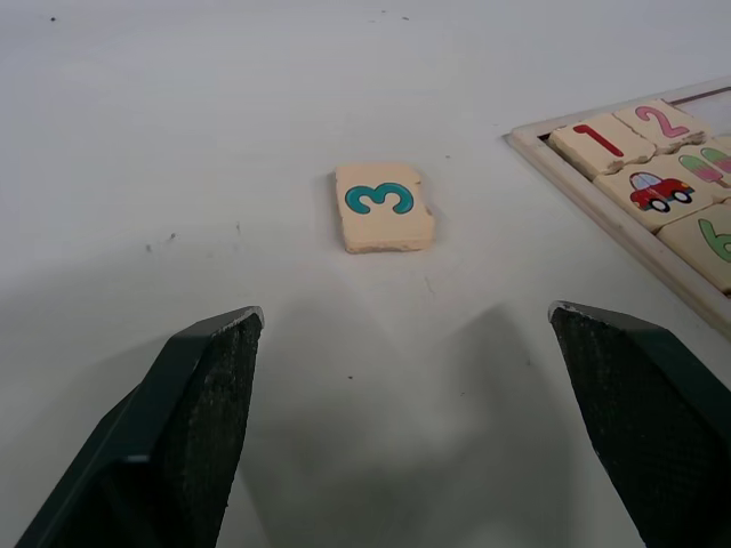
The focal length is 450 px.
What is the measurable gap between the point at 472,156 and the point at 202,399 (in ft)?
0.432

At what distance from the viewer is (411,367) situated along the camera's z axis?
11.1 centimetres

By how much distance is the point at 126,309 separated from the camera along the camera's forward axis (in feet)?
0.365

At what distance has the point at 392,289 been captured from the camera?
0.408ft

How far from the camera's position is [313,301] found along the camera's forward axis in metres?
0.119

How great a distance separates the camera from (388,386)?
10.7cm

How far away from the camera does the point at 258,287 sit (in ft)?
0.394

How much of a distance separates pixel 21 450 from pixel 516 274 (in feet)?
0.414

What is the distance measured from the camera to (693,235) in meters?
0.148

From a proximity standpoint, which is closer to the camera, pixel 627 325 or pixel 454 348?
pixel 627 325

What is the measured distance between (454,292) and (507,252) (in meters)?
0.025

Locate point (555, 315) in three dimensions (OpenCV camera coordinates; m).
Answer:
(0.043, 0.010, 0.103)

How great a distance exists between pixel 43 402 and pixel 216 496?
51 mm

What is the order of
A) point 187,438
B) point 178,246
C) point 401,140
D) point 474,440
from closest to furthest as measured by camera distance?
point 187,438 → point 474,440 → point 178,246 → point 401,140

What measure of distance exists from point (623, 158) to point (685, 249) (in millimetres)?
44

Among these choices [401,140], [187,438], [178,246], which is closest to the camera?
[187,438]

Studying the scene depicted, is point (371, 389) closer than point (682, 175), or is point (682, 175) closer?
point (371, 389)

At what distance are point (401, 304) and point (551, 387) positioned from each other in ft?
0.140

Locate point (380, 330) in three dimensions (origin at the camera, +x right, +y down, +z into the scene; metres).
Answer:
(0.004, 0.015, 0.116)

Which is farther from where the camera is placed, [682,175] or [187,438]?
[682,175]

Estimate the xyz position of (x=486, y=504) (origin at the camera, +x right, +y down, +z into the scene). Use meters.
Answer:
(0.025, 0.048, 0.093)

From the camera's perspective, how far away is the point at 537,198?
15.6 cm

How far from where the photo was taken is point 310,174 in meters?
0.150
